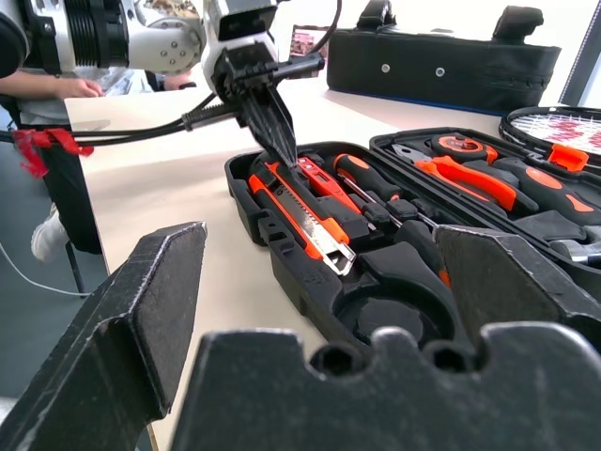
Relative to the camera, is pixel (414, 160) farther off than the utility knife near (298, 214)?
yes

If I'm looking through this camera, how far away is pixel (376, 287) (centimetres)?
20.2 centimetres

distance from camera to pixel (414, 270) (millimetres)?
205 millimetres

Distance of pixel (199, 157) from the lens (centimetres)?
39.9 centimetres

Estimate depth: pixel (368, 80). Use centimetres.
59.0 centimetres

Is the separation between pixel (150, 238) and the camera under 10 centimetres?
yes

